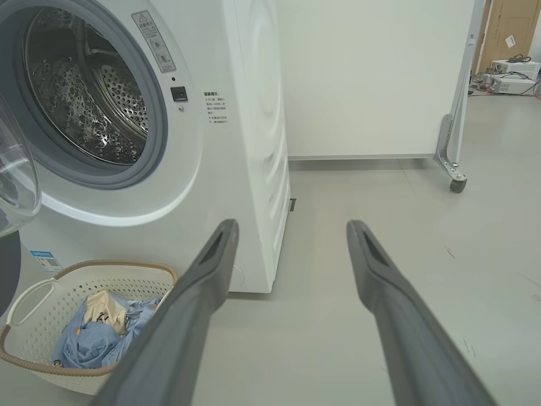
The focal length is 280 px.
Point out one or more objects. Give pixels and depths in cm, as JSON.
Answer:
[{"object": "basket", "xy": [85, 282], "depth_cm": 57.0}]

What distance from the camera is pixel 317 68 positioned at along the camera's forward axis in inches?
36.43

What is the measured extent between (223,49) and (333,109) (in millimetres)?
684

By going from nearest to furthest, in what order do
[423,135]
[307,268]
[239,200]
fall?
[239,200] → [307,268] → [423,135]

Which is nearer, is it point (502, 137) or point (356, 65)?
point (356, 65)

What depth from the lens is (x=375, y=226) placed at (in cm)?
78.2

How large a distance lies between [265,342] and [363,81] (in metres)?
0.847

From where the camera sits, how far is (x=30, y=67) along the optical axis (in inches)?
20.91

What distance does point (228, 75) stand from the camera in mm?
382

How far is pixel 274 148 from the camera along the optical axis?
647 mm

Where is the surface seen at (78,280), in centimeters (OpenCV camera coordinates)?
(-39.4, 15.9, 56.4)

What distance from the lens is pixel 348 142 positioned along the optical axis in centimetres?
103.1

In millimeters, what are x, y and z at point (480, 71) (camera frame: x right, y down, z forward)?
(1807, -1137, 2354)

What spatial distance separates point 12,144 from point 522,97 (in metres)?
2.589

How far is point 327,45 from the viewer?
35.09 inches

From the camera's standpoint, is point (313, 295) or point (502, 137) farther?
point (502, 137)

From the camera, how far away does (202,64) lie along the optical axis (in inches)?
14.95

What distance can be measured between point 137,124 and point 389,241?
0.728 metres
